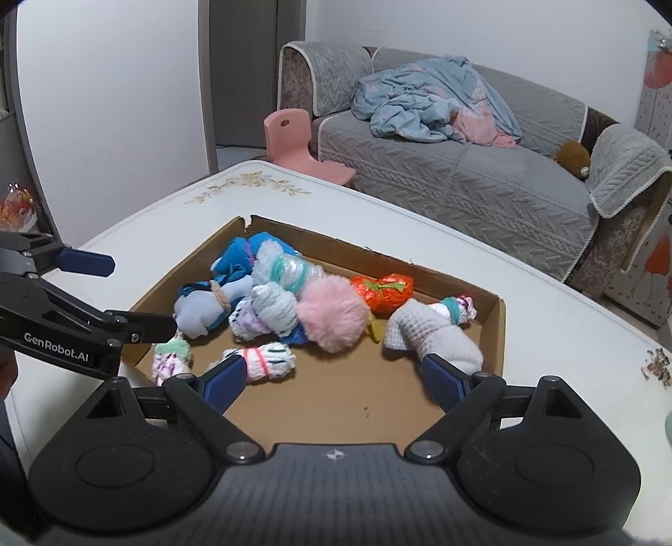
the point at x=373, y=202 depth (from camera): 52.0 centimetres
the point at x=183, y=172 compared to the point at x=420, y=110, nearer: the point at x=420, y=110
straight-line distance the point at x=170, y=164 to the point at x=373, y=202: 120.7 centimetres
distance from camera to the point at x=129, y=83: 87.4 centimetres
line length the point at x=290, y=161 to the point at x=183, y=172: 59.9 centimetres
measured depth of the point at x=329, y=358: 28.8 centimetres
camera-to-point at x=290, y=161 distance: 117.9 centimetres
